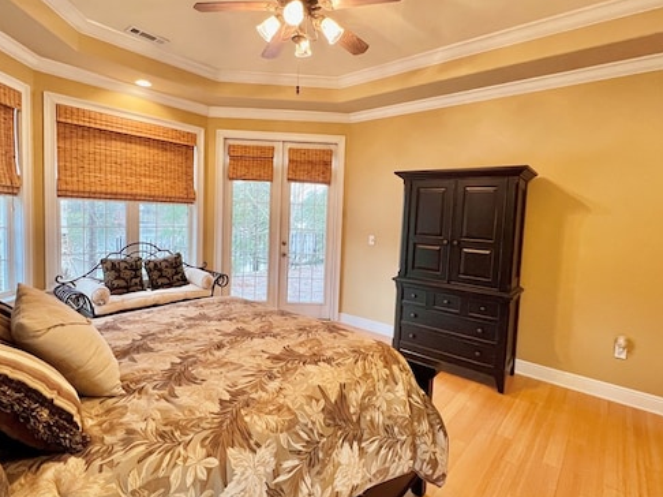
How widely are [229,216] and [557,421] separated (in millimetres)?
3748

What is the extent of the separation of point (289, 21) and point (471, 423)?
112 inches

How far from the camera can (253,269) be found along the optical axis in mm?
4693

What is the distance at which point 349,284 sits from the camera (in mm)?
4773

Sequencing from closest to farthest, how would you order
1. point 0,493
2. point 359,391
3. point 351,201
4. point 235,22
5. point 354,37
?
point 0,493 → point 359,391 → point 354,37 → point 235,22 → point 351,201

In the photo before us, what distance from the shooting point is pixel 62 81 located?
3.22m

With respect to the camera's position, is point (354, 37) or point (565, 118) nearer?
point (354, 37)

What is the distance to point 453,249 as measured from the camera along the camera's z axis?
3.35 metres

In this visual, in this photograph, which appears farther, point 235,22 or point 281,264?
point 281,264

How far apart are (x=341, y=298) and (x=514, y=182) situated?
2.53 meters

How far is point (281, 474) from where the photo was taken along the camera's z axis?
1247 mm

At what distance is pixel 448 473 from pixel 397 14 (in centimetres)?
303

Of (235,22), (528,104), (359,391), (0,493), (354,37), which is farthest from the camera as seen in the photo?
(528,104)

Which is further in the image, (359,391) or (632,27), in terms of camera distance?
(632,27)

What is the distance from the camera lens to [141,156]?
388cm

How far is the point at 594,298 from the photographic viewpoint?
3.20 meters

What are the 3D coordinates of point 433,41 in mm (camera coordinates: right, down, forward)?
(845, -1738, 3149)

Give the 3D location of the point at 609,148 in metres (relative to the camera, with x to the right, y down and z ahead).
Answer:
(2.21, -0.81, 3.08)

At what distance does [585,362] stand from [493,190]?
1.63m

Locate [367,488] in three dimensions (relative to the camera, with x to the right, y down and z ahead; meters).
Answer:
(0.14, 0.99, 1.59)

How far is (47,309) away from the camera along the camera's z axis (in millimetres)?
1325

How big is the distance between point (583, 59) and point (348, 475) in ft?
10.9

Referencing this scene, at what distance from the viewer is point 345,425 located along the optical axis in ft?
4.98
